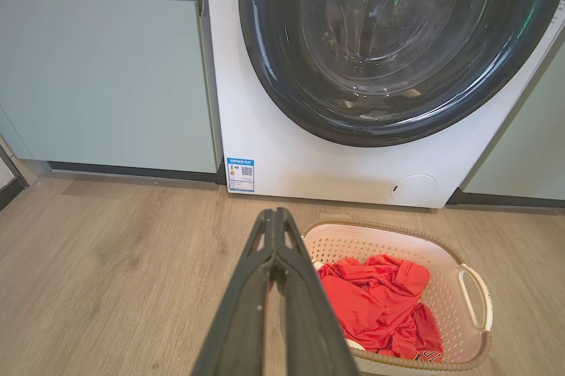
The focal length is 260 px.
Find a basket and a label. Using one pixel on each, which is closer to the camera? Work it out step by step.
Basket: at (336, 239), depth ≈ 52.5 cm
Label: at (239, 166), depth ≈ 65.6 cm
Depths: 52.5 < 65.6
Closer: basket
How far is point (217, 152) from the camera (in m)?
0.64
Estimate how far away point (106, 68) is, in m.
0.51
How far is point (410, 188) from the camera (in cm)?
67.5
